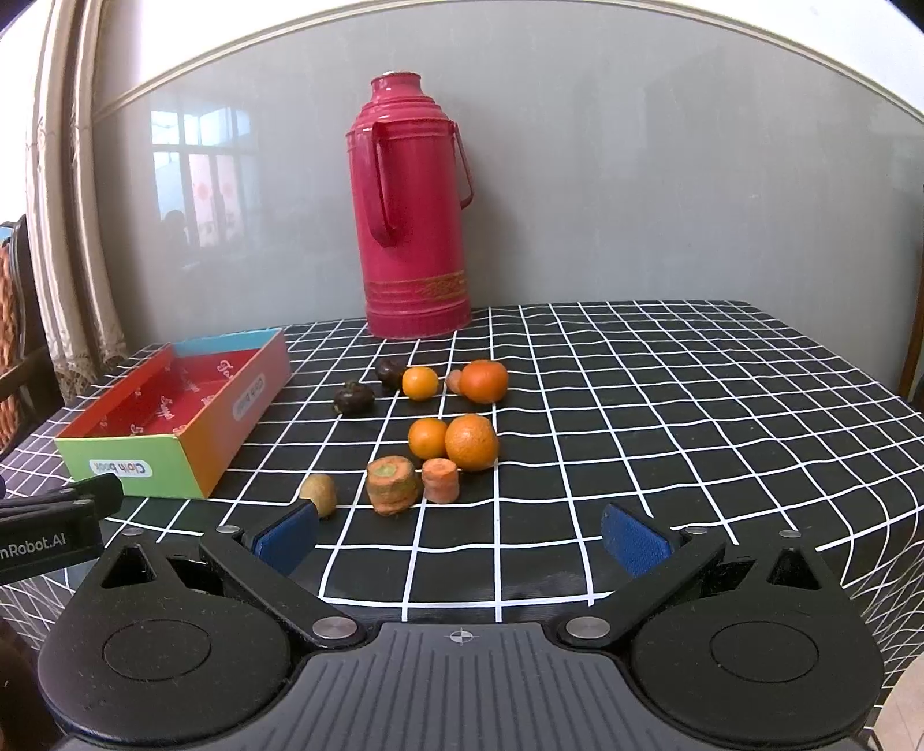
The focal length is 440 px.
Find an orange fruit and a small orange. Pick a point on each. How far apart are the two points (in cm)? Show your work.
Orange fruit: at (473, 444), depth ≈ 28.7 cm
Small orange: at (421, 382), depth ≈ 40.0 cm
Gap in the image plane ≈ 6.4 cm
Depth gap = 40.0 - 28.7 = 11.3 cm
Straight-line distance = sqrt(gap in the image plane^2 + depth gap^2) = sqrt(6.4^2 + 11.3^2) = 13.0 cm
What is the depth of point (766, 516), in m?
0.221
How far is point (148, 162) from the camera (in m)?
0.590
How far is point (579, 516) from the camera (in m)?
0.252
